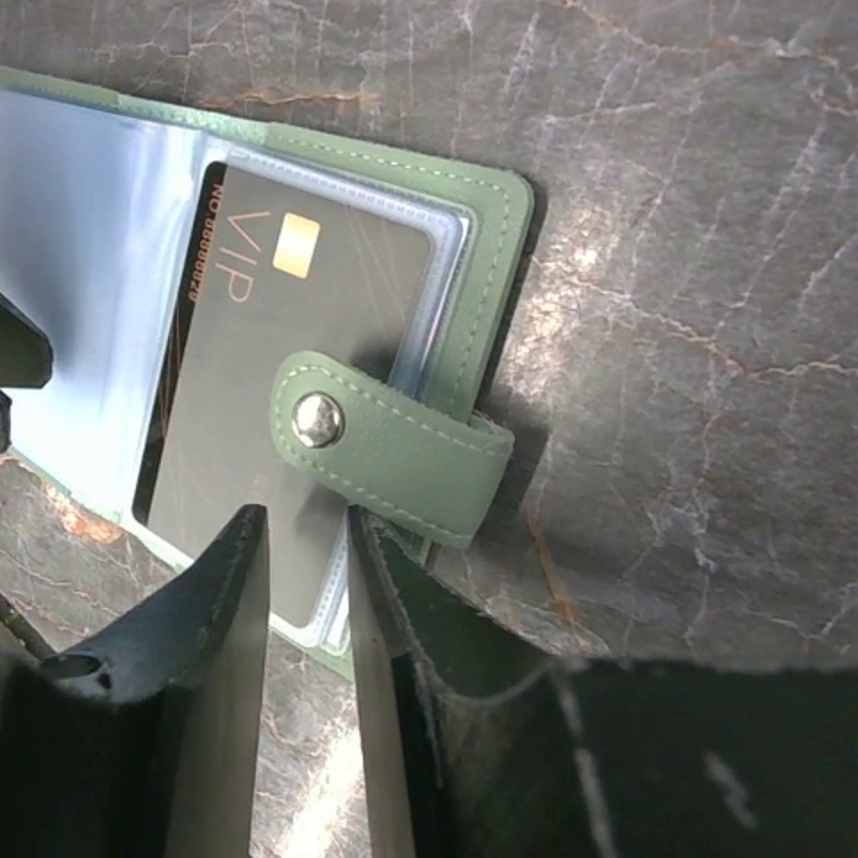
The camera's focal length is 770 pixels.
the grey credit card approach-axis distance ahead of gripper (cm) = 3.7
the card holder seen at [415, 460] left-right offset from the fingertips (cm) = right: 1.9
